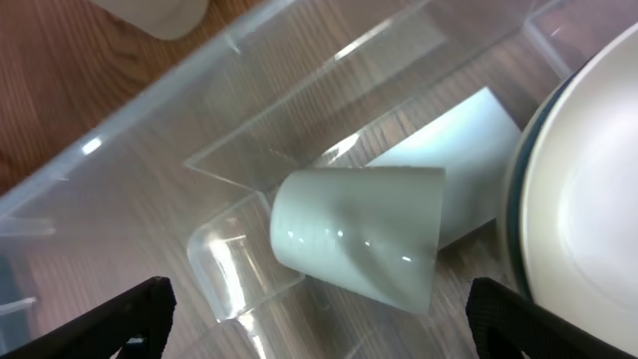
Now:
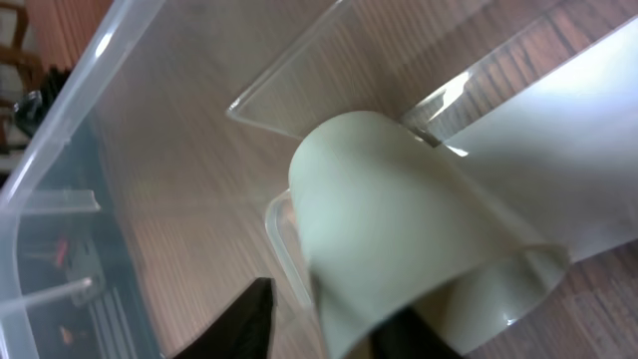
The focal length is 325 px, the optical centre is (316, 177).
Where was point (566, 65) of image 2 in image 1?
[403, 142]
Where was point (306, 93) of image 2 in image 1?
[229, 142]
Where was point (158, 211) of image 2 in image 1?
[65, 243]
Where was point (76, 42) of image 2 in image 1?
out of view
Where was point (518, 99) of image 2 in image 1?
[378, 161]
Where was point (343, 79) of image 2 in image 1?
[260, 135]
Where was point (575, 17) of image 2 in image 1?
[407, 114]
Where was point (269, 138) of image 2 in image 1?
[194, 176]
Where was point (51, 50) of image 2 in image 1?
out of view
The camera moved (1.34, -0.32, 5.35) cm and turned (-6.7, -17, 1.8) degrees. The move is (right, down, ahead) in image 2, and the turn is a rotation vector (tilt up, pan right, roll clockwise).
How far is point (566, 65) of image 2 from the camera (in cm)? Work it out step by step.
Match in image 1: (403, 142)
Lens distortion: small
Corrected for the turn = (403, 142) rotated by (6.7, 17, -1.8) degrees = (520, 90)
Shift in x = 520 - 566 = -46 px
Pixels from centre = 520 - 316 = 204 px
Depth = (focal length × move right - pixels from centre × move ahead) / shift = (325 × 1.34 - 204 × 5.35) / (-46) = (435.5 - 1091.4) / (-46) = -655.9 / (-46) = 14.3 cm
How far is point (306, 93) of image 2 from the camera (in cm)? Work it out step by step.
Match in image 1: (229, 142)
Lens distortion: small
Corrected for the turn = (229, 142) rotated by (6.7, 17, -1.8) degrees = (325, 106)
Shift in x = 325 - 306 = 19 px
Pixels from centre = 325 - 316 = 9 px
Depth = (focal length × move right - pixels from centre × move ahead) / shift = (325 × 1.34 - 9 × 5.35) / 19 = (435.5 - 48.15) / 19 = 387.35 / 19 = 20.4 cm
